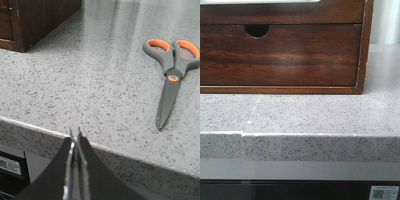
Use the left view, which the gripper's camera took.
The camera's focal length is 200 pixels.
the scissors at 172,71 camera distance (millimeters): 251
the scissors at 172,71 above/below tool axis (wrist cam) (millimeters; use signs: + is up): 11
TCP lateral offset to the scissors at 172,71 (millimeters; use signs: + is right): 116
